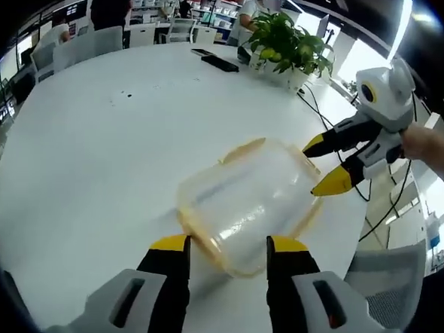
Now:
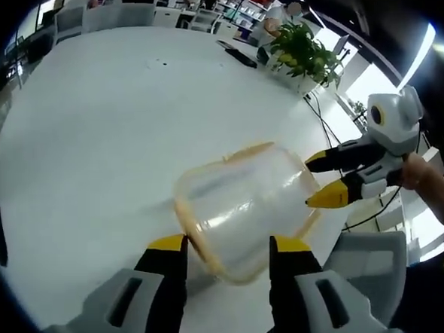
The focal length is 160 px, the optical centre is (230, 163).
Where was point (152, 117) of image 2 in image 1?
[118, 173]
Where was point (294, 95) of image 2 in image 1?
[286, 92]
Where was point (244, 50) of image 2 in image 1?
[224, 53]
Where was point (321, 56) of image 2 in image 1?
[307, 44]
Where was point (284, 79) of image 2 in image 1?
[272, 77]
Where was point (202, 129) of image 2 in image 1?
[175, 176]
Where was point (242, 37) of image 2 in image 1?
[223, 38]
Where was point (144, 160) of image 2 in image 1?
[117, 230]
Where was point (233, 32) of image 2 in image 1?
[213, 36]
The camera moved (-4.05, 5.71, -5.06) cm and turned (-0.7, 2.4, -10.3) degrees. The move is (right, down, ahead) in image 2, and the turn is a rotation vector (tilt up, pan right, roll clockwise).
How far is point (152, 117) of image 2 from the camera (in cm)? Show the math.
Same point in image 1: (118, 173)
Lens distortion: too large to triangulate
Depth by eye ≈ 23.1 cm
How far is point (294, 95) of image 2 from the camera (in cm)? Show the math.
Same point in image 1: (286, 92)
Lens distortion: too large to triangulate
Depth by eye ≈ 62.9 cm
